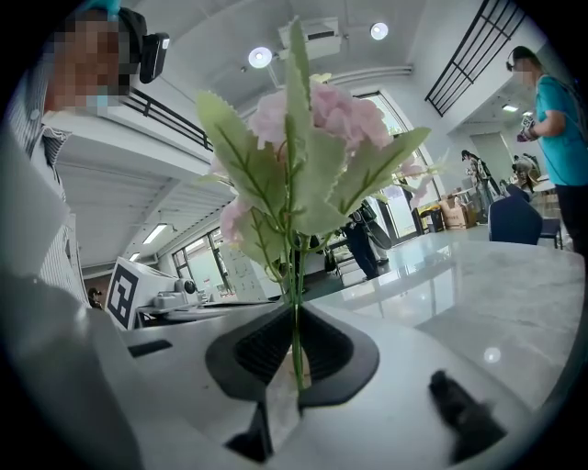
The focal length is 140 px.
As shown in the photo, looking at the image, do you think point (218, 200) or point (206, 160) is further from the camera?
point (218, 200)

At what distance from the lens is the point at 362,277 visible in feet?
7.577

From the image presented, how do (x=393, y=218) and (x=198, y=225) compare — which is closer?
(x=393, y=218)

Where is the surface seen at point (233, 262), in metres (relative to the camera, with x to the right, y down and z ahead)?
(-1.592, 0.734, 3.330)

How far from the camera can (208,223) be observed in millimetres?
3950

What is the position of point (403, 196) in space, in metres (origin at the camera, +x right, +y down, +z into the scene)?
(2.846, -0.968, 3.071)

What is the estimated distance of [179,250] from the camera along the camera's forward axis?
15.569 ft

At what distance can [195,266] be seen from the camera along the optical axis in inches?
181.70

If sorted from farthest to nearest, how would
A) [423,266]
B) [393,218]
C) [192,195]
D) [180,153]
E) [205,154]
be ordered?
1. [393,218]
2. [192,195]
3. [205,154]
4. [180,153]
5. [423,266]

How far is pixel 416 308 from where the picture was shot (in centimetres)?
31.2

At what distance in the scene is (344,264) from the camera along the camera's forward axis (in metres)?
2.677

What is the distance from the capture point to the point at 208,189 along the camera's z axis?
8.471 ft

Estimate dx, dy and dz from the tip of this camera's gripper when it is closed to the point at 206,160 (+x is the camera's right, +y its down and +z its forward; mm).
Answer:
(-1414, -1212, 1711)

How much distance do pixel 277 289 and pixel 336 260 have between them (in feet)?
4.924

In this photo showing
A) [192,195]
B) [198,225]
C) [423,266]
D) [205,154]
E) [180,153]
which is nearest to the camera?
[423,266]

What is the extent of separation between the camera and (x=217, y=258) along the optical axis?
437.3cm

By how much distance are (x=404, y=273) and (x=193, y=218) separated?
4.704 m

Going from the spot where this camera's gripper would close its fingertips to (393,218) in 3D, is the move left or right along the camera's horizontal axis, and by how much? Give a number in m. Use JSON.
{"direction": "right", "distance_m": 2.547}

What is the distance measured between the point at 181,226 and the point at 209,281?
198.1 centimetres

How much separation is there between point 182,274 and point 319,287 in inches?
229.94

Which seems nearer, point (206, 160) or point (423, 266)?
point (423, 266)

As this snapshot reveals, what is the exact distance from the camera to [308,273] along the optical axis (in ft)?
11.050

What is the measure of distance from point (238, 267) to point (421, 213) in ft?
16.294

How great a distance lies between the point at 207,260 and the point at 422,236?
264.82 inches

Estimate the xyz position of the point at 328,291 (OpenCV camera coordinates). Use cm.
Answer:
(59.5, 107.3, 241.3)

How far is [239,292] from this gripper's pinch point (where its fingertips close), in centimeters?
389.9

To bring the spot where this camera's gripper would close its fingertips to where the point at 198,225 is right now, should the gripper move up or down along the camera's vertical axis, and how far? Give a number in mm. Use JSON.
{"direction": "up", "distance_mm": 320}
